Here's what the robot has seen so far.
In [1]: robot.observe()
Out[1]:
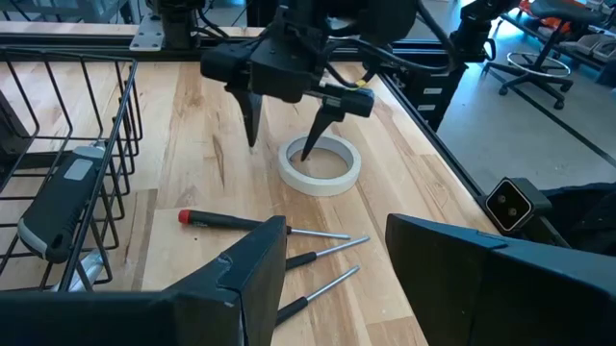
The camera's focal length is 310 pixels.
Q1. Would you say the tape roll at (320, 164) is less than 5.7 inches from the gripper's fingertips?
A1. no

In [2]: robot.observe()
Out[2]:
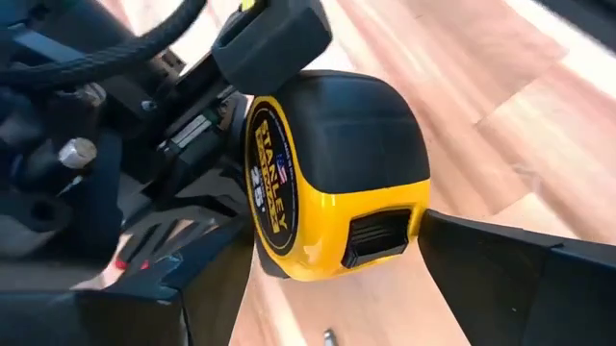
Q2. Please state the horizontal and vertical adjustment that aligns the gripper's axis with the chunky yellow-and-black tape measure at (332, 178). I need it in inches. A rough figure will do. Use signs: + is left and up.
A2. (+0, +1)

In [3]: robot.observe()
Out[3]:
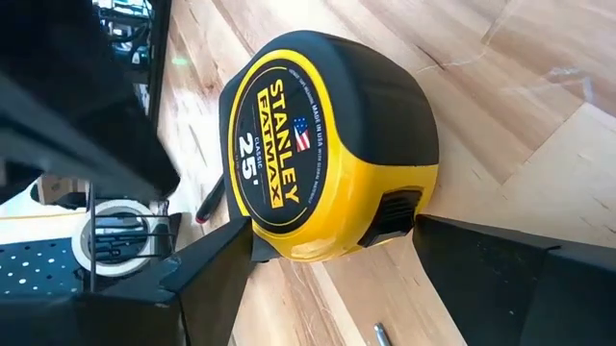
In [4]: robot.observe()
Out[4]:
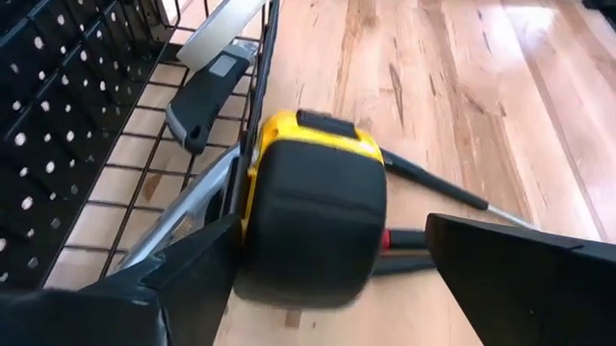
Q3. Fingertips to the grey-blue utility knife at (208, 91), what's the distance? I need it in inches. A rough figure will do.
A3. 7

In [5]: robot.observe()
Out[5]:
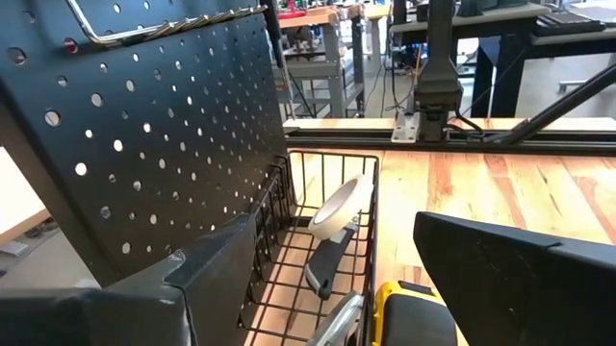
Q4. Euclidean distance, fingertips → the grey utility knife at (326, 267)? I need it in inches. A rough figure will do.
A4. 10

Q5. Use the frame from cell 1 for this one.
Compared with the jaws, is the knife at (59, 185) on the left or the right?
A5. left

